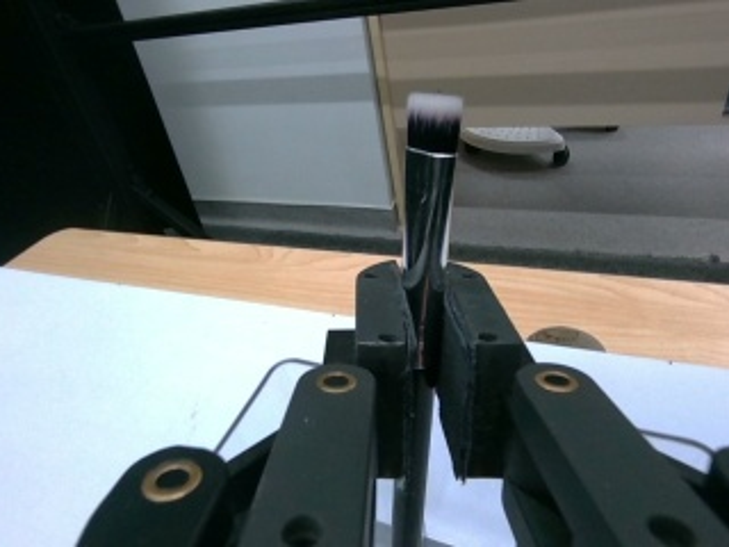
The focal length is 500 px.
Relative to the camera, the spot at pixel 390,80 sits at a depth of 131 cm.
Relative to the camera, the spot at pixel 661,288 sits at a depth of 33 cm.
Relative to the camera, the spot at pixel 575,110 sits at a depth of 121 cm.
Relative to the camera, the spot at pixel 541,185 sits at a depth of 164 cm.
